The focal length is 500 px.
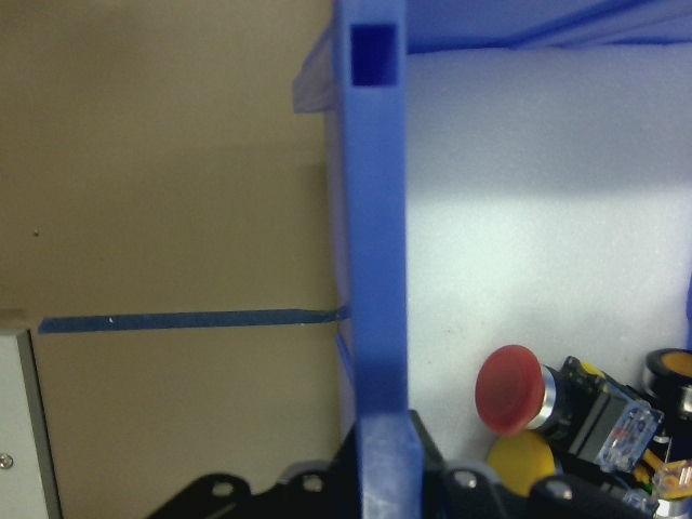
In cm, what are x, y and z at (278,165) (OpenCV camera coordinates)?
(-4.2, -5.5, 29.4)

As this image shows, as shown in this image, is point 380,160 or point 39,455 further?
point 39,455

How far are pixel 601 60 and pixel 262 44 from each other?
187 mm

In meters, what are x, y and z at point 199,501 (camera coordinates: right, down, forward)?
(-0.032, 0.052, 0.106)

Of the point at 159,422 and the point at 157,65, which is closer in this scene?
the point at 157,65

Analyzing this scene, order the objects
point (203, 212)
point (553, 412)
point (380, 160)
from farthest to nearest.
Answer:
point (203, 212) > point (553, 412) > point (380, 160)

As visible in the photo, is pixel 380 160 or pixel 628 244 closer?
pixel 380 160

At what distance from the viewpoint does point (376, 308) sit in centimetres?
10.6

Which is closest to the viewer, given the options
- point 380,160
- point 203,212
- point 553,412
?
point 380,160

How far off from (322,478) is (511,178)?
21.7cm

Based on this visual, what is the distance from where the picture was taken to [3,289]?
29.2 cm

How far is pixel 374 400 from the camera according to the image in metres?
0.112

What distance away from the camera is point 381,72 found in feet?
0.312

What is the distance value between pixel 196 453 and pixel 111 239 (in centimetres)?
14.7

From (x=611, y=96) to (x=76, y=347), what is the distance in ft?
1.131

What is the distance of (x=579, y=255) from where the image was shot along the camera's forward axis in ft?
0.976

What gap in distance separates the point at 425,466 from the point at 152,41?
0.853 feet

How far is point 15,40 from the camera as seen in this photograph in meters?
0.267

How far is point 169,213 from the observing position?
0.293 m

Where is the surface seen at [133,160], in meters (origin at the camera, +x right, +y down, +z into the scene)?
(-0.124, -0.056, 0.285)

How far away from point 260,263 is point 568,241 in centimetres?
18.4

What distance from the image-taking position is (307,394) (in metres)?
0.325

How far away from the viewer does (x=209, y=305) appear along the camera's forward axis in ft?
1.006
